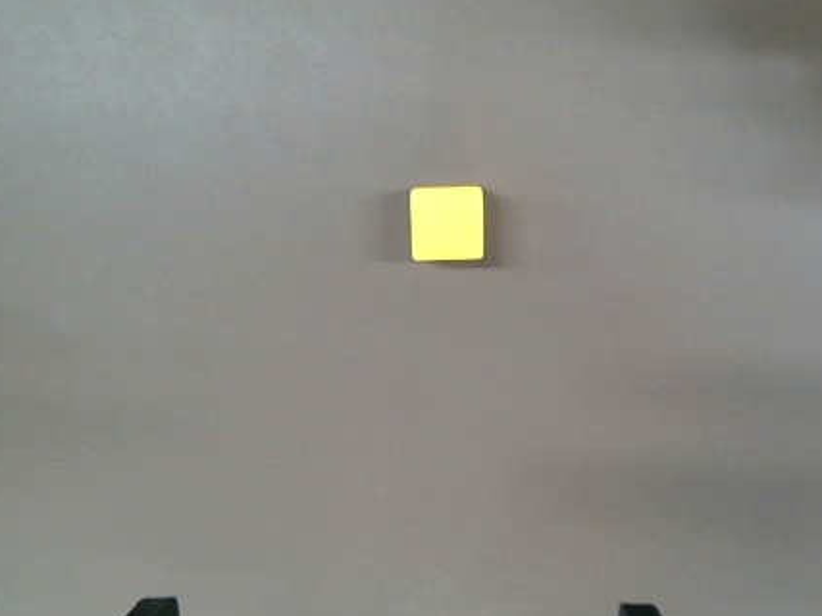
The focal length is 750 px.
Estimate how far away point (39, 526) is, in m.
0.639
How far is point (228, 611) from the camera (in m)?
0.653
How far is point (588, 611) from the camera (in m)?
0.640
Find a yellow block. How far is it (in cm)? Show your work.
Pixel: (447, 214)
Edges: (447, 187), (447, 260)
Size in pixels = 260 - 187 = 73 px
True size: about 5.0 cm
Distance = focal length * true size / size in pixels = 750 * 5.0 / 73 = 51.4 cm
